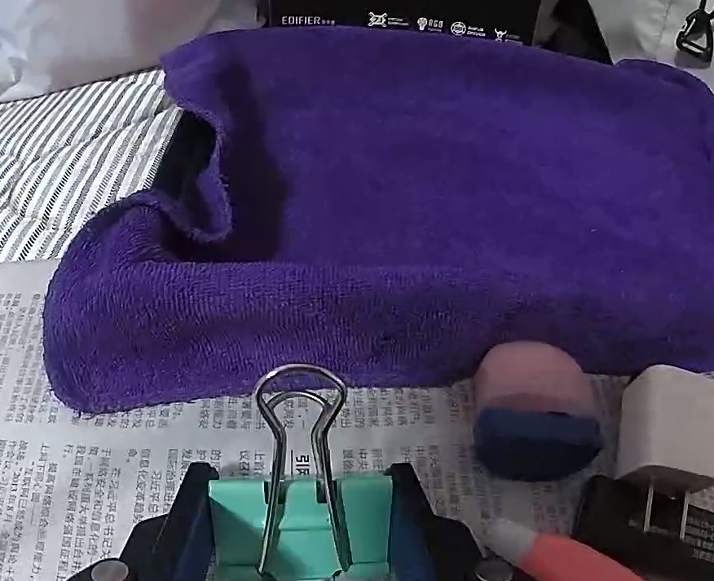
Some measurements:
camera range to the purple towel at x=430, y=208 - 19.9 cm
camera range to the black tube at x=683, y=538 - 10.5 cm
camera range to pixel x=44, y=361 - 12.7 cm
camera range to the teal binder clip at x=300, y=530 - 10.1 cm
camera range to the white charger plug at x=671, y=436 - 10.7 cm
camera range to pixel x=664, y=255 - 19.9 cm
